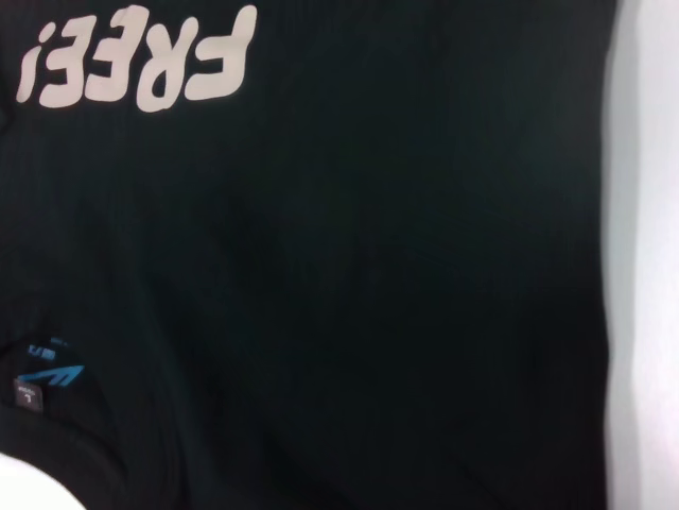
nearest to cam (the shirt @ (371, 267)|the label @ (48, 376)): The shirt
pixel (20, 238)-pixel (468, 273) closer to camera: Pixel (468, 273)
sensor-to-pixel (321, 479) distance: 231 mm
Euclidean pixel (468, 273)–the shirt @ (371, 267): 38 mm
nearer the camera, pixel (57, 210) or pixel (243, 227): Pixel (243, 227)
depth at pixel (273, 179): 273 mm
